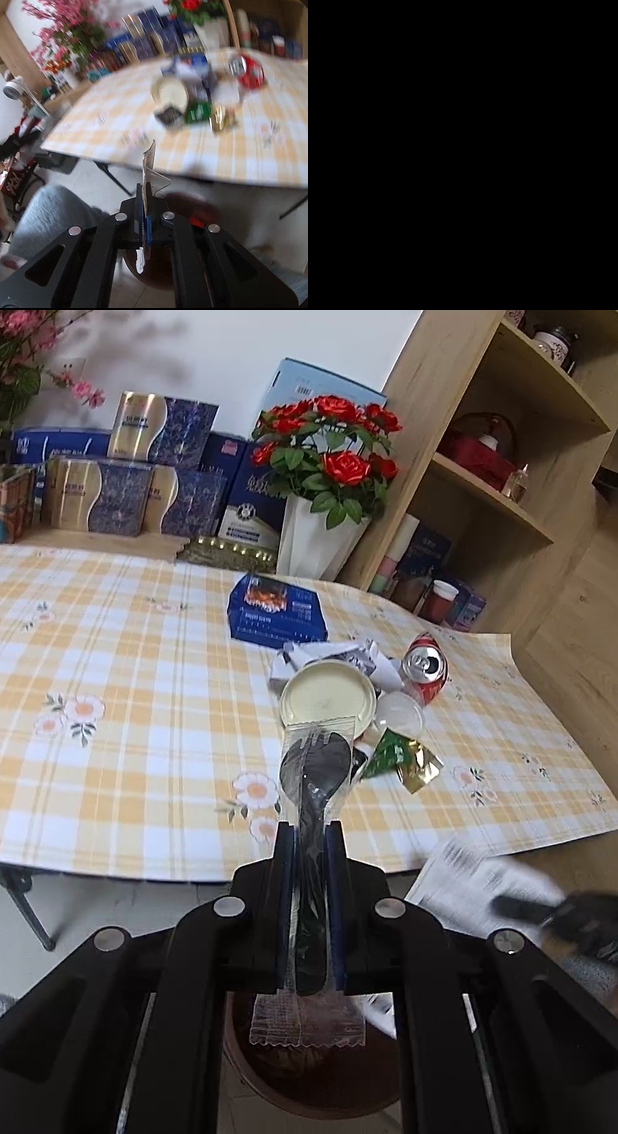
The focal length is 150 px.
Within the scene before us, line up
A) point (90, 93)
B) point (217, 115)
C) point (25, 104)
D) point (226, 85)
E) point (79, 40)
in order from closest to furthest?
point (217, 115)
point (226, 85)
point (90, 93)
point (79, 40)
point (25, 104)

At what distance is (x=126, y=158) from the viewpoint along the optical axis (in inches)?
11.01

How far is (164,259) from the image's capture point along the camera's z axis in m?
0.414

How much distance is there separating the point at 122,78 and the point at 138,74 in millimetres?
92

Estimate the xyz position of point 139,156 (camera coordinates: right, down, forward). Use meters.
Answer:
(-0.027, 0.004, 0.272)

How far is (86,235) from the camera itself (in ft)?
0.217

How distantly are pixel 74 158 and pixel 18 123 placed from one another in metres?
1.489

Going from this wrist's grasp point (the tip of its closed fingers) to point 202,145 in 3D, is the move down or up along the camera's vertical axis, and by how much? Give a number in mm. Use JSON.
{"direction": "up", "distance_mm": 48}

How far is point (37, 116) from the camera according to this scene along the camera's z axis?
55.19 inches

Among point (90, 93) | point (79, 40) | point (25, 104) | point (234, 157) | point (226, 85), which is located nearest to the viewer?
point (234, 157)

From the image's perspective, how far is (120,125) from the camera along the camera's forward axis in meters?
0.354

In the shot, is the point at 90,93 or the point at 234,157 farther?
the point at 90,93

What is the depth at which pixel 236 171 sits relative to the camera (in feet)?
0.626

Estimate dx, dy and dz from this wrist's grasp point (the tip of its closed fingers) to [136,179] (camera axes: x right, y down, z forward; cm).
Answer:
(-9.4, 11.9, 72.3)

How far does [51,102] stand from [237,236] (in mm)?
1880

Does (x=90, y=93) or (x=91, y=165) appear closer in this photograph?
(x=90, y=93)

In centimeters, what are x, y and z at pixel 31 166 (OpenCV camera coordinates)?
(-151.2, 17.0, 134.3)

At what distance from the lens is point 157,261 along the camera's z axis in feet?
1.311

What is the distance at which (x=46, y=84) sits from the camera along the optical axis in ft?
4.683

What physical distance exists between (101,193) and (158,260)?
591mm

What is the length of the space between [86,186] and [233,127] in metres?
0.979

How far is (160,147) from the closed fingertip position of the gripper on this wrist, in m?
0.148

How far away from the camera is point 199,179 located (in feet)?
0.689

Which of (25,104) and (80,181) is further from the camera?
(25,104)

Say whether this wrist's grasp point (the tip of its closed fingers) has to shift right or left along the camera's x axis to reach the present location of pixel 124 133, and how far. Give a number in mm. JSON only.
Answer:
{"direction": "left", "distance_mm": 59}

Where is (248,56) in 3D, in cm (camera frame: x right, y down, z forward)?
(39.8, -39.1, 39.7)

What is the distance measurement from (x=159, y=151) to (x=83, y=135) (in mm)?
260
